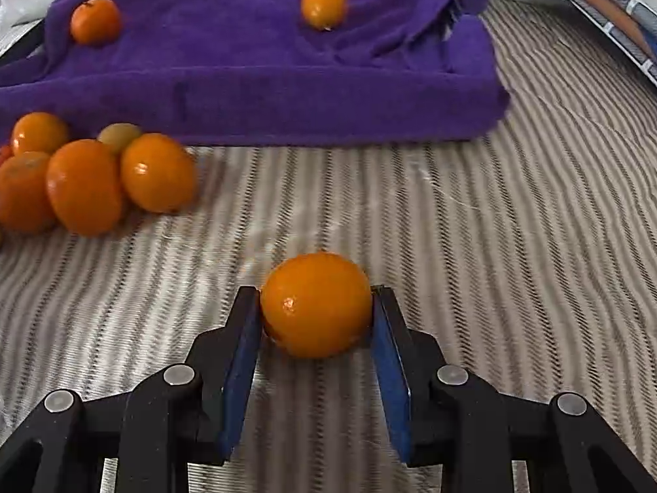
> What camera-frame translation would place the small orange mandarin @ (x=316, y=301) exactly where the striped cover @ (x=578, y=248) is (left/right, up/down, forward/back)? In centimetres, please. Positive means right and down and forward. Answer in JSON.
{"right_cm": 11.0, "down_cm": -0.6, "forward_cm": 3.9}
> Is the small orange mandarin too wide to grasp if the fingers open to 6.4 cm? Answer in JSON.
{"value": false}
